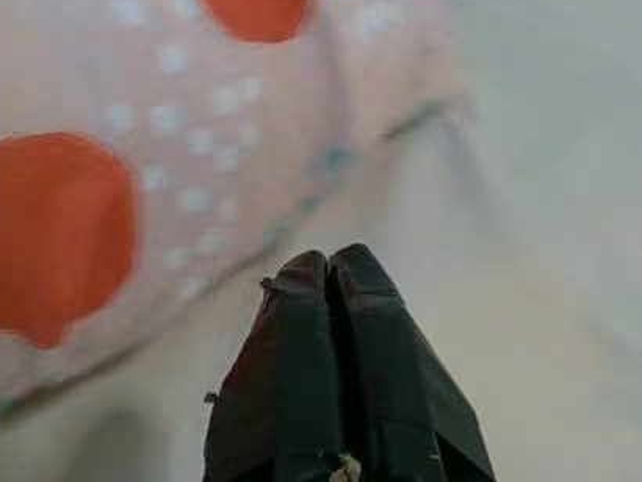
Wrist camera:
Which is further into the scene, point x=221, y=85 or point x=66, y=55?
A) point x=221, y=85 B) point x=66, y=55
A
Range to point x=364, y=404?
A) 1.6 centimeters B) 7.3 centimeters C) 3.4 centimeters D) 0.7 centimeters
B
Guess how far point x=450, y=229 is from the lens.
A) 33.2 centimeters B) 54.1 centimeters C) 20.4 centimeters
A
How far does the camera sit from point x=100, y=263?
A) 7.0 centimeters B) 15.0 centimeters C) 32.2 centimeters
B
Which of point x=11, y=179 and point x=287, y=39 is at the front, depth-wise?
A) point x=11, y=179 B) point x=287, y=39
A
